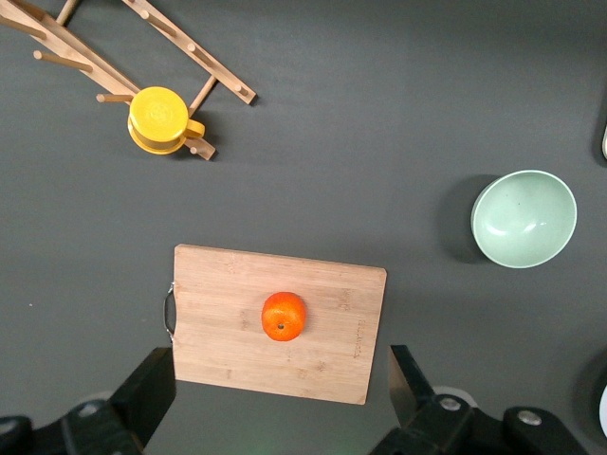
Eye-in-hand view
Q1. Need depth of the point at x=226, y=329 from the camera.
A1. Depth: 24 in.

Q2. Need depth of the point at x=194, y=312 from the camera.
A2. Depth: 23 in.

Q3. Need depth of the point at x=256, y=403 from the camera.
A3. Depth: 25 in.

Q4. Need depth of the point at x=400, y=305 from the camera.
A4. Depth: 23 in.

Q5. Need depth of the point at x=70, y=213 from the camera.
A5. Depth: 23 in.

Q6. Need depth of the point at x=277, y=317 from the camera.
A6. Depth: 21 in.

